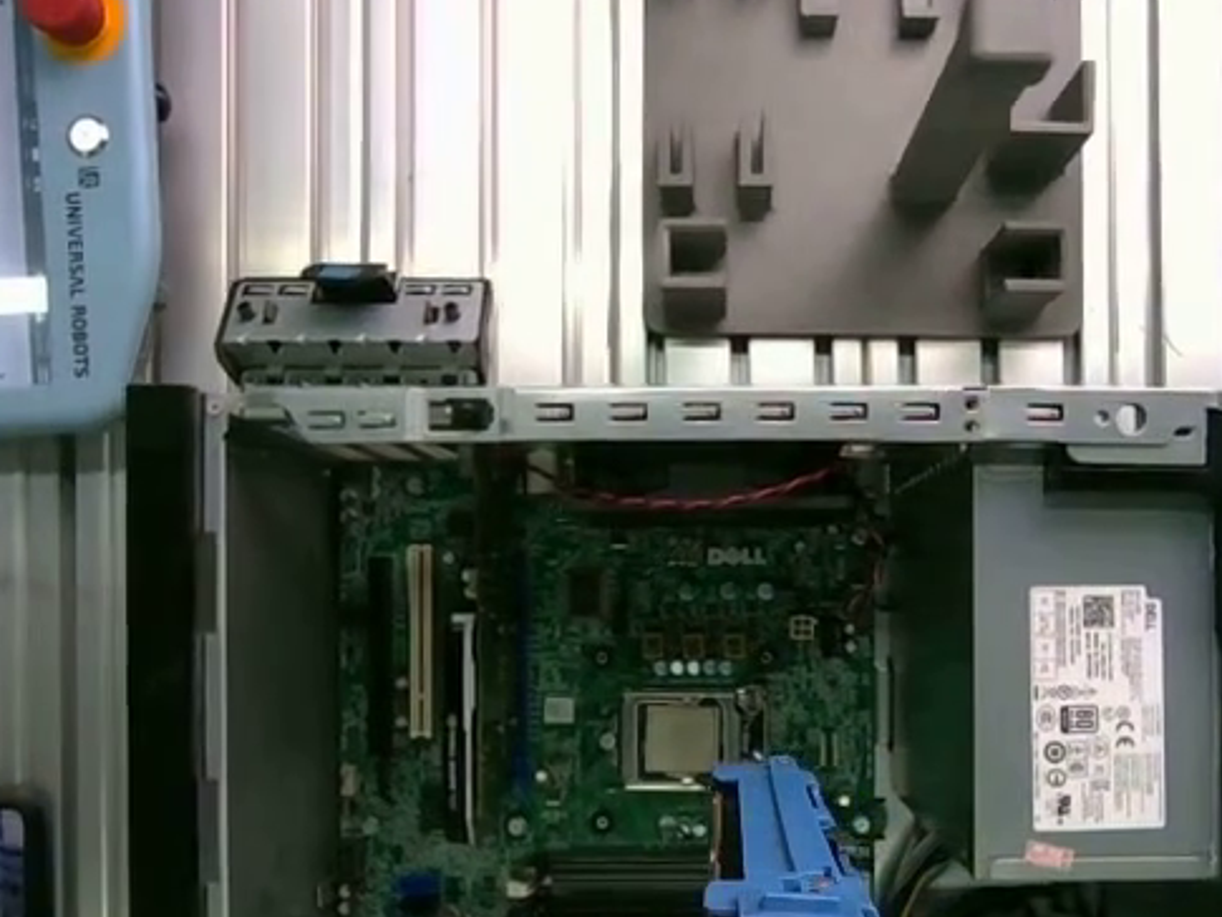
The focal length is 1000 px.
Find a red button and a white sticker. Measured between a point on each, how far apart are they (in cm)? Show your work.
Red button: pixel (64, 23), depth ≈ 40.8 cm
White sticker: pixel (1094, 636), depth ≈ 31.5 cm
Difference in the image plane ≈ 46.4 cm
Depth difference = 40.8 − 31.5 = 9.3 cm
Distance = √(difference in the image plane² + depth difference²) = √(46.4² + 9.3²) = 47.3 cm
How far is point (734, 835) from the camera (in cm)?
20.0
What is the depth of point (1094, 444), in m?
0.302
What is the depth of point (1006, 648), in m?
0.315
